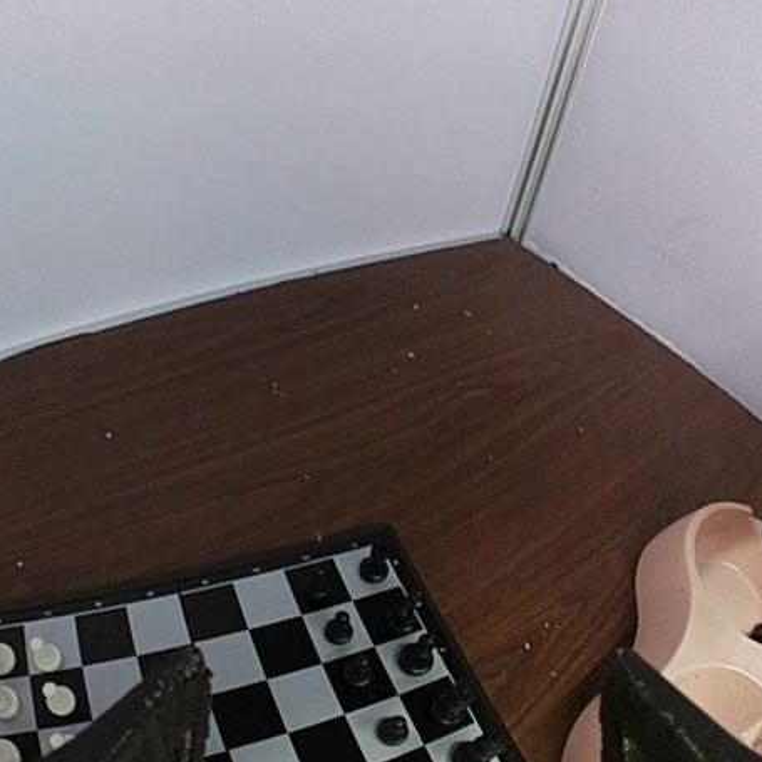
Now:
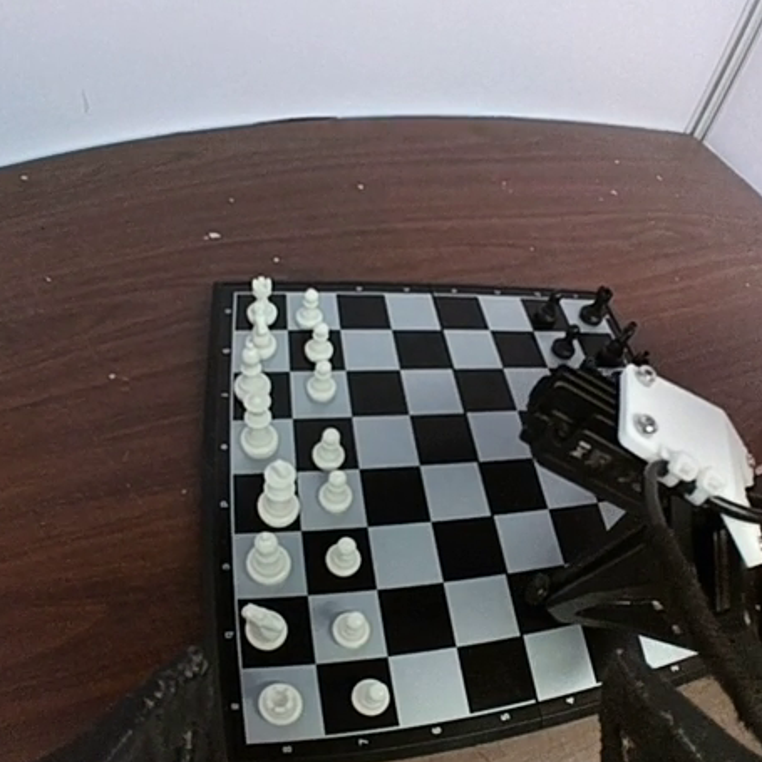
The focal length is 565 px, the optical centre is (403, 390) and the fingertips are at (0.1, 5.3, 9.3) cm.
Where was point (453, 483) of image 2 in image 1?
out of view
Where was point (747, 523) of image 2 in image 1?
out of view
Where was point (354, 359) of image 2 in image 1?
[99, 703]
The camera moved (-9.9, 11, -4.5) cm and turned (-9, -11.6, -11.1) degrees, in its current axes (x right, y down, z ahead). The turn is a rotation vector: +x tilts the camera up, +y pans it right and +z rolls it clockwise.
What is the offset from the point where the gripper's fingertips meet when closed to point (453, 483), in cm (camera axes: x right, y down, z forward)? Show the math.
In image 1: out of view, so can't triangulate
Depth ≈ 28.5 cm
Right of the camera = (x - centre x) * depth / focal length = (453 - 403) * 28.5 / 565 = 2.5 cm
Down from the camera = (y - centre y) * depth / focal length = (483 - 390) * 28.5 / 565 = 4.7 cm
From the fingertips = (right, down, depth) - fingertips = (2.5, 4.7, 28.5) - (0.1, 5.3, 9.3) = (2.4, -0.6, 19.2) cm
Is that point where the fingertips would close? no
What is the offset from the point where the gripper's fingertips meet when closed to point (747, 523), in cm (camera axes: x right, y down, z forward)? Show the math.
In image 1: out of view, so can't triangulate
Depth ≈ 16.3 cm
Right of the camera ≈ 11.6 cm
Down from the camera ≈ 4.5 cm
From the fingertips = (right, down, depth) - fingertips = (11.6, 4.5, 16.3) - (0.1, 5.3, 9.3) = (11.5, -0.8, 7.0) cm
Is that point where the fingertips would close? no
